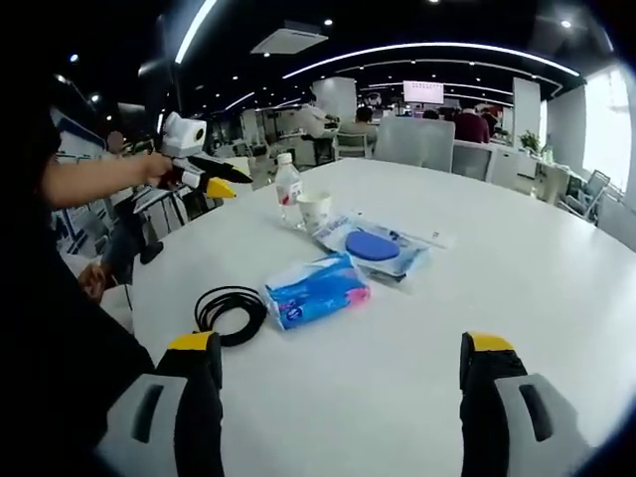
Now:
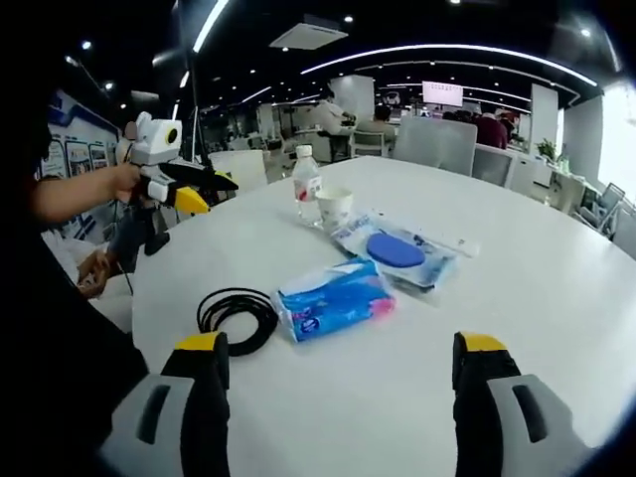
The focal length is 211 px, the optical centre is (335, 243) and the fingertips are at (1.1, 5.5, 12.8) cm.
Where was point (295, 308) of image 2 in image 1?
[281, 300]
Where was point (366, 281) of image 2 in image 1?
[343, 273]
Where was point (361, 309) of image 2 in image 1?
[339, 298]
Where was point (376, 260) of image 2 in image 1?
[352, 255]
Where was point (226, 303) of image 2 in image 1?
[220, 301]
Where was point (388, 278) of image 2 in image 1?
[363, 270]
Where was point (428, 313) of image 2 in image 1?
[402, 300]
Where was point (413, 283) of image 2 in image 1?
[388, 274]
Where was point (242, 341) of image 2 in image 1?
[235, 332]
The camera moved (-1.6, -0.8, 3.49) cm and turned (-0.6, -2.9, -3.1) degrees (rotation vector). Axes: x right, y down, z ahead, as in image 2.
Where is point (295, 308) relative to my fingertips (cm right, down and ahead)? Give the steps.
In image 1: (281, 300)
Lens distortion: small
With the camera's turn undone = (281, 300) rotated by (0.6, 2.9, 3.1) degrees = (289, 294)
Shift in y = 294 − 308 = -14 px
Pixels from centre = 294 − 243 = 51 px
Depth = (focal length × move down − pixels from centre × move ahead) ÷ shift = (211 × (-0.8) − 51 × 3.49) ÷ (-14) = (-168.8 − 177.99) ÷ (-14) = -346.79 ÷ (-14) = 24.8 cm
Right of the camera ≈ -4.9 cm
Down from the camera ≈ 7.9 cm
From the fingertips = (right, down, depth) − fingertips = (-4.9, 7.9, 24.8) − (1.1, 5.5, 12.8) = (-6.0, 2.4, 12.0) cm
Between the fingers? no
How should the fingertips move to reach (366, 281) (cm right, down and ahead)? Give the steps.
In image 1: (343, 273)
Lens distortion: small
With the camera's turn undone = (343, 273) rotated by (0.6, 2.9, 3.1) degrees = (352, 272)
Shift in x = 352 − 366 = -14 px
Pixels from centre = 352 − 335 = 17 px
Depth = (focal length × move right − pixels from centre × move ahead) ÷ shift = (211 × (-1.6) − 17 × 3.49) ÷ (-14) = (-337.6 − 59.33) ÷ (-14) = -396.93 ÷ (-14) = 28.4 cm
Right of the camera = (x − centre x) × depth ÷ focal length = (366 − 335) × 28.4 ÷ 211 = 4.2 cm
Down from the camera = (y − centre y) × depth ÷ focal length = (281 − 243) × 28.4 ÷ 211 = 5.1 cm
From the fingertips = (right, down, depth) − fingertips = (4.2, 5.1, 28.4) − (1.1, 5.5, 12.8) = (3.1, -0.4, 15.6) cm
Between the fingers? no
